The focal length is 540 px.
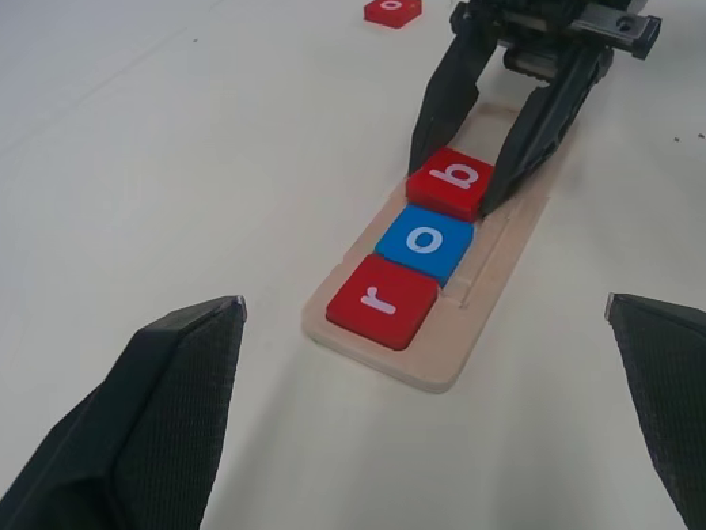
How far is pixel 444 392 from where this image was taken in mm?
181

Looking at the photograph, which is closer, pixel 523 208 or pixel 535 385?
pixel 535 385

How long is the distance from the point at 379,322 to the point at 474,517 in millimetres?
71

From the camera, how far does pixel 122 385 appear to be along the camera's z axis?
69 millimetres

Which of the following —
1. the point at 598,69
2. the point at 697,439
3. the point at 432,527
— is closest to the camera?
the point at 697,439

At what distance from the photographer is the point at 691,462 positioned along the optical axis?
74mm

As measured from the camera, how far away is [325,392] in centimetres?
18.7

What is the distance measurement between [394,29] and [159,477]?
347mm

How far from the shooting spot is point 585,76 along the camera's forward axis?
0.676 ft

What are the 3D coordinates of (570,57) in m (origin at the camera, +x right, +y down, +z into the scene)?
(0.088, -0.084, 0.209)

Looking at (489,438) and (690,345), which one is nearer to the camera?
(690,345)

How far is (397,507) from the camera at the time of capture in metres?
0.159

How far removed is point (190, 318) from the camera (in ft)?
0.280

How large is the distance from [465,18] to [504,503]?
19.7cm

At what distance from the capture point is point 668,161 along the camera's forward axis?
24.9 cm

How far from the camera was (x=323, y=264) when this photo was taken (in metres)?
0.224

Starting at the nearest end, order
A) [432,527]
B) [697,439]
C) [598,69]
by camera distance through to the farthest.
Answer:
[697,439] → [432,527] → [598,69]

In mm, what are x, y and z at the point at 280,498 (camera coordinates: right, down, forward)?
(-22, 72, 164)

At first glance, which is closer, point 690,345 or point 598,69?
point 690,345

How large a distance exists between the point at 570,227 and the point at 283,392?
138 millimetres

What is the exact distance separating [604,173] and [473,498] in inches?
6.57

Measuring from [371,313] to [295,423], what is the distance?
0.047 meters

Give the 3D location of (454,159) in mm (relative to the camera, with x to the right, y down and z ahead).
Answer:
(45, -47, 235)
